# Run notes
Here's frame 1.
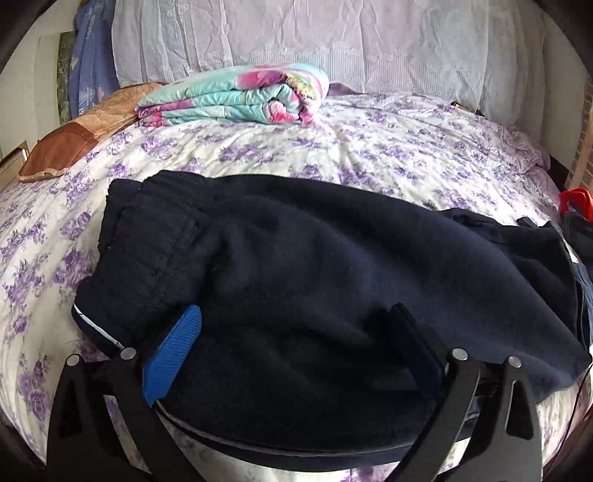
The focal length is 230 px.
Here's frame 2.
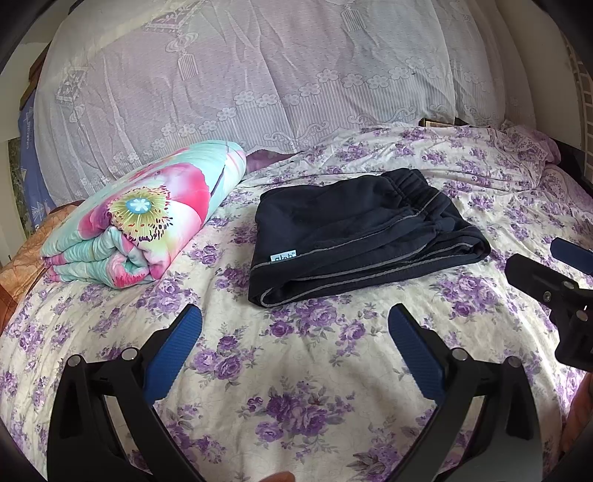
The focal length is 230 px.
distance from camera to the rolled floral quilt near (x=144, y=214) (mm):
226
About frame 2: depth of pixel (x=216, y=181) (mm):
389
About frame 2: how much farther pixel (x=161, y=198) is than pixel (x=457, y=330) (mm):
121
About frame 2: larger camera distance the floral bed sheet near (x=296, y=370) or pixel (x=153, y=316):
pixel (x=153, y=316)
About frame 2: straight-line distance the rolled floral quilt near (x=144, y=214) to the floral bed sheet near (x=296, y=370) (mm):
233
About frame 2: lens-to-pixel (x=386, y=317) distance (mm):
170
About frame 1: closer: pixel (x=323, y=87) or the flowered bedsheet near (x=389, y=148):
flowered bedsheet near (x=389, y=148)
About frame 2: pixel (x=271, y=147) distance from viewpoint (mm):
565
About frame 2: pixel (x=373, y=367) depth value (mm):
135
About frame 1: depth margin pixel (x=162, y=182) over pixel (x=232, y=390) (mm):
43
